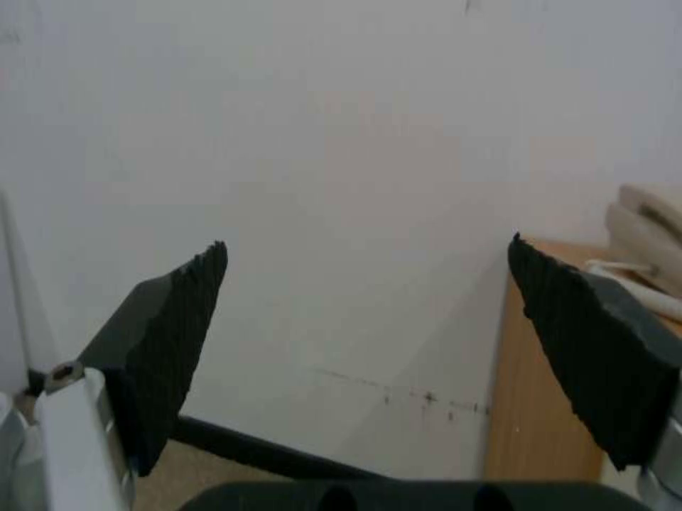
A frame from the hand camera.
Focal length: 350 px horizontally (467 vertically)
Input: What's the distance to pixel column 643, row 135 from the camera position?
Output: Roughly 48.7 cm from the viewpoint.
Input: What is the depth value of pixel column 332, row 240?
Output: I'd say 63.1 cm.
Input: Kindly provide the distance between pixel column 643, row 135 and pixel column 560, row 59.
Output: I'd say 14.1 cm.
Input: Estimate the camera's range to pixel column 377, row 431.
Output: It's about 68.5 cm away.
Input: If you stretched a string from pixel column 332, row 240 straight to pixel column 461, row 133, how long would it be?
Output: They're about 25.6 cm apart.
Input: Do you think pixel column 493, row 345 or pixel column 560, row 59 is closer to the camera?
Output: Pixel column 560, row 59 is nearer the lens.
